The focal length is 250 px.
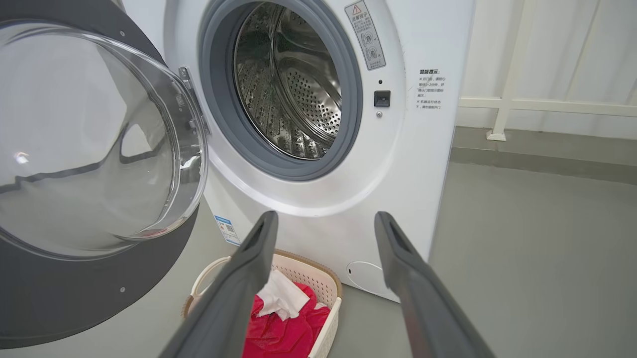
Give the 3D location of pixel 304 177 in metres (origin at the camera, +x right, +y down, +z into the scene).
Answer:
(-0.024, -0.043, 0.495)

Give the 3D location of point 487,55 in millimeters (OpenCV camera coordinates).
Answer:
(706, -588, 970)

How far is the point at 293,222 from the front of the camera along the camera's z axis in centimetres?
56.0

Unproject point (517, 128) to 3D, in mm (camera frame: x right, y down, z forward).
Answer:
(934, -329, 1098)

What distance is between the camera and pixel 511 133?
3.552 feet

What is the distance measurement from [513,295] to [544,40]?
961mm

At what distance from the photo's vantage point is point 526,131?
1.089m

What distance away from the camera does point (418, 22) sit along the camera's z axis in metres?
0.263

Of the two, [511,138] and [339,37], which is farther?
[511,138]

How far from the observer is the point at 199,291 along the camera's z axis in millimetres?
518

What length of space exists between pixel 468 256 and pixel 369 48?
1.994 ft

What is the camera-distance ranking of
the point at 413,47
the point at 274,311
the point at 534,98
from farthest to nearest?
the point at 534,98 > the point at 274,311 > the point at 413,47

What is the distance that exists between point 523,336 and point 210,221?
981 mm

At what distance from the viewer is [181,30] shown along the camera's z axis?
0.438 metres

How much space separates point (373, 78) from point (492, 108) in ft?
3.376

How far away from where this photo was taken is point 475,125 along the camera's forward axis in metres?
1.134

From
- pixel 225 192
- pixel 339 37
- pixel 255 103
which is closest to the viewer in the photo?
pixel 339 37

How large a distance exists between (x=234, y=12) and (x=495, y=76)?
1092 millimetres

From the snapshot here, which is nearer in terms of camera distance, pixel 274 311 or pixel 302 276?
pixel 274 311

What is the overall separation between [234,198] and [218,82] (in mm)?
269

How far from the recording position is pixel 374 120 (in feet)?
1.198

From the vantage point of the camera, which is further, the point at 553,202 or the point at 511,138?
the point at 511,138

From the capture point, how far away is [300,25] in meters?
0.672
